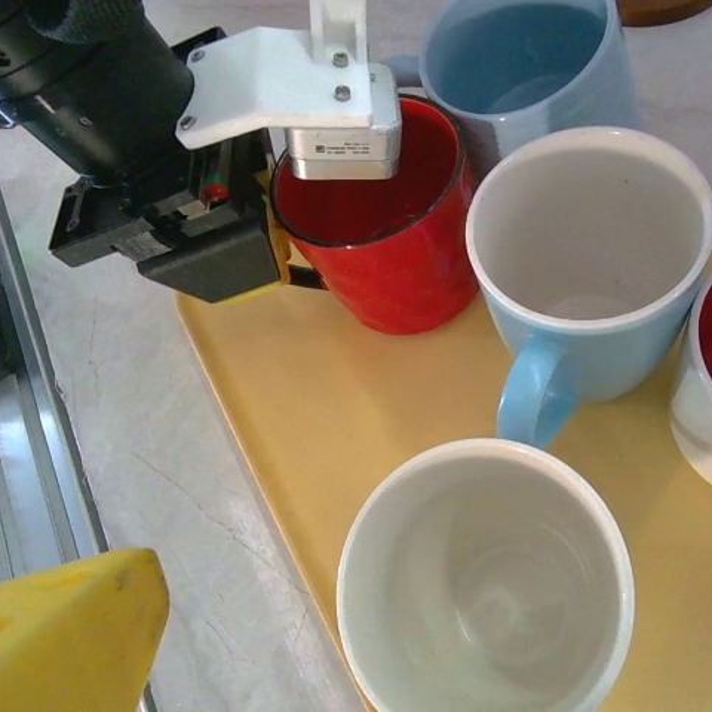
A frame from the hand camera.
Compared with the red cup at 381,241, does the white cup at 487,579 have more room between it and the photo's bottom edge?

no

If the goal is to get the light blue cup at 592,223 farther from the photo's vertical midline, should I tap its right or left side?

left

After swapping the positions of the light blue cup at 592,223 and the red cup at 381,241 in an editor, which side of the red cup at 381,241 is the light blue cup at 592,223 on, right or left?

left

After spinning the image a full circle, would the white cup at 487,579 lie left or right of centre?

right

Right or left: which direction should I push the white cup at 487,579 to widen its gap from the photo's centre line?

right

